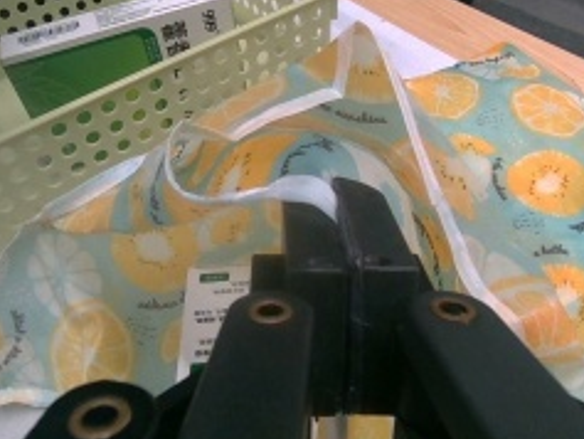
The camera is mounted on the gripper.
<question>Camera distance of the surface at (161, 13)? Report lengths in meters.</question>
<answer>0.308 meters, roughly.</answer>
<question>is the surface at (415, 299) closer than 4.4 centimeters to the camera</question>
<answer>No.</answer>
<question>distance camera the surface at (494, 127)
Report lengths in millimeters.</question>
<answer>Roughly 359 millimeters from the viewpoint.</answer>
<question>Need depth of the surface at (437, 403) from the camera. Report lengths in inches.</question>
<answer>Depth: 2.5 inches.</answer>
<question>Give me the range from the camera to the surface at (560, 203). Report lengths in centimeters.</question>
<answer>Roughly 31.7 centimeters from the viewpoint.</answer>
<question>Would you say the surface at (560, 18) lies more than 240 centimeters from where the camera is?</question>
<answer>No.</answer>
